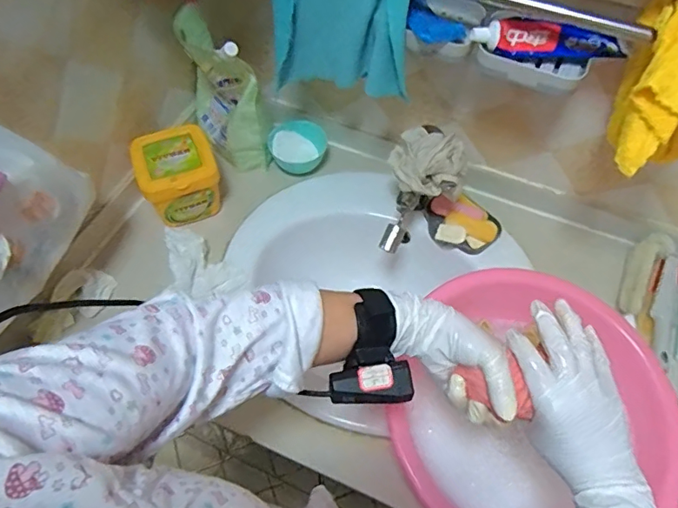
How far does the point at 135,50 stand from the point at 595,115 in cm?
66.0

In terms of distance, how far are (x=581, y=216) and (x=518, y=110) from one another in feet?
0.756

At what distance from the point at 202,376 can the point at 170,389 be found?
3.3 centimetres

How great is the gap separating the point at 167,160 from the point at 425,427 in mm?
529

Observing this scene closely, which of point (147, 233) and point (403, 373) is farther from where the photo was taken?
point (147, 233)

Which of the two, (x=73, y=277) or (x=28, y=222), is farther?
(x=73, y=277)

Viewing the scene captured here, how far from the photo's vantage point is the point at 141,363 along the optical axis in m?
0.325

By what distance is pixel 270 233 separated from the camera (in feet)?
2.715

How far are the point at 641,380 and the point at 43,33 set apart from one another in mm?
820

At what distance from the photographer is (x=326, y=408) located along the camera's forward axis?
66.3 centimetres

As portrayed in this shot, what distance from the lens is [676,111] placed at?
49.1 cm

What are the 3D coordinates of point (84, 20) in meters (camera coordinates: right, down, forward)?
(-0.323, -0.296, 0.641)

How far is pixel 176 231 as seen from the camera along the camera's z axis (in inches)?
31.97

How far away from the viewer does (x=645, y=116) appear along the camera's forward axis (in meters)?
0.501

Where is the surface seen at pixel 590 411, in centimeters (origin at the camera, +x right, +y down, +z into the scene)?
(20.2, 12.6, 40.6)

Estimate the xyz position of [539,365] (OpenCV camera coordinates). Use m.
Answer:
(0.168, 0.094, 0.424)

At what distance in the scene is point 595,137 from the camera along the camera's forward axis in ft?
2.379

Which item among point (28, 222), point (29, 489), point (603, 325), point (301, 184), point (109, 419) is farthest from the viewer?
point (301, 184)

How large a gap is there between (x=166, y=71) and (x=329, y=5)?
323mm

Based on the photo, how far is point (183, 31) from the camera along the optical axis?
736 millimetres

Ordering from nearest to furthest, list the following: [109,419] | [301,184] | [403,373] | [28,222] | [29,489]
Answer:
[29,489]
[109,419]
[403,373]
[28,222]
[301,184]

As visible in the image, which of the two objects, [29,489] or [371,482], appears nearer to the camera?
[29,489]

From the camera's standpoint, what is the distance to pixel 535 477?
58.8cm
